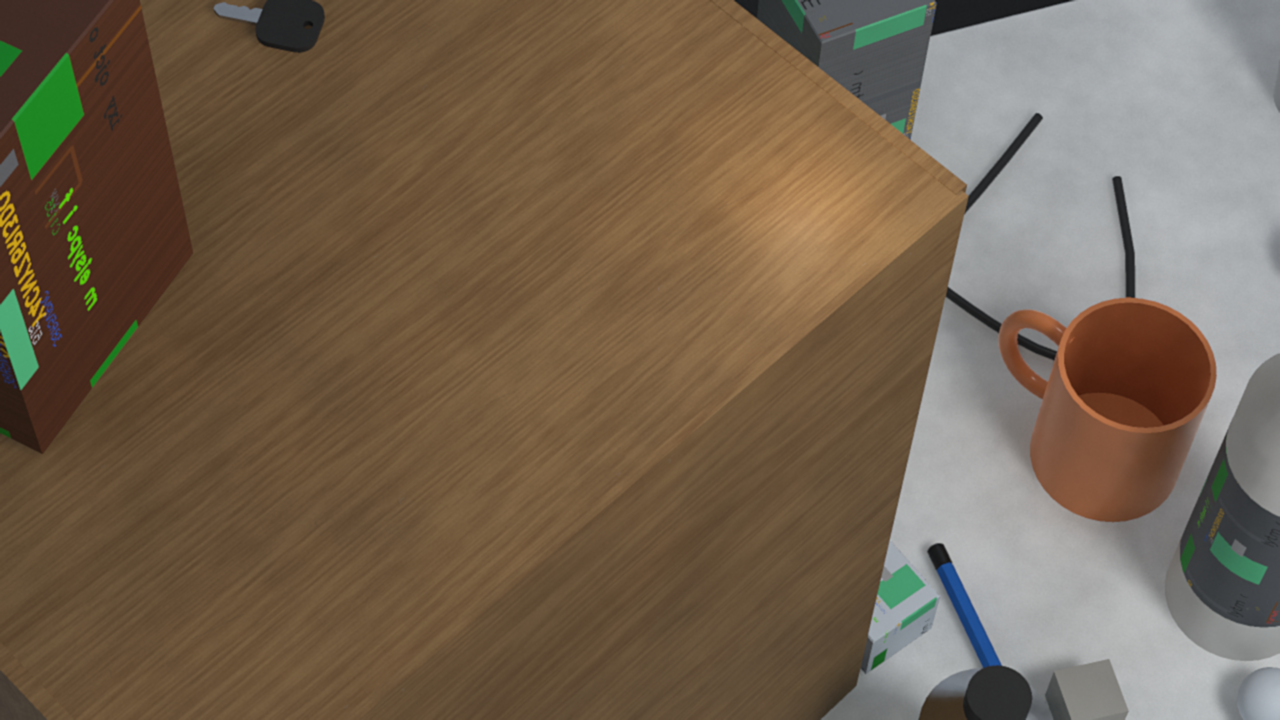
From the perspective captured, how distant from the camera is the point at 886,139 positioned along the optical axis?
3.265 feet

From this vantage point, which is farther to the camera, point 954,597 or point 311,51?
point 954,597

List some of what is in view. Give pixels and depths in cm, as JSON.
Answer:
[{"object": "key", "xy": [280, 22], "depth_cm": 101.3}]

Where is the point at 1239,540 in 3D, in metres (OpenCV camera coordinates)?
(0.289, 0.087, 1.276)

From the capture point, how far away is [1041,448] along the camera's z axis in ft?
4.595

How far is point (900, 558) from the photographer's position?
1.349 m

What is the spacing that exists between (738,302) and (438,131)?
5.26 inches

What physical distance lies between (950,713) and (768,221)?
1.131 feet

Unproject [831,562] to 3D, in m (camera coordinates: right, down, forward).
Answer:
(0.085, 0.089, 1.168)

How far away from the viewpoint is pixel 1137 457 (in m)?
1.348

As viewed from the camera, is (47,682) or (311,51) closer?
(47,682)

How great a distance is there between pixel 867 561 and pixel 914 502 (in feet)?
0.667

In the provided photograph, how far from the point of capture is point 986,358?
145.9 centimetres

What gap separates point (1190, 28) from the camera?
62.38 inches

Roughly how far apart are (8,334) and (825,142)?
31.6 cm

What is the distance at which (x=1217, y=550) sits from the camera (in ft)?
4.260

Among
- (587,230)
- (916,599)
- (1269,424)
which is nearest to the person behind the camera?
(587,230)

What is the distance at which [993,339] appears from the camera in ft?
4.808
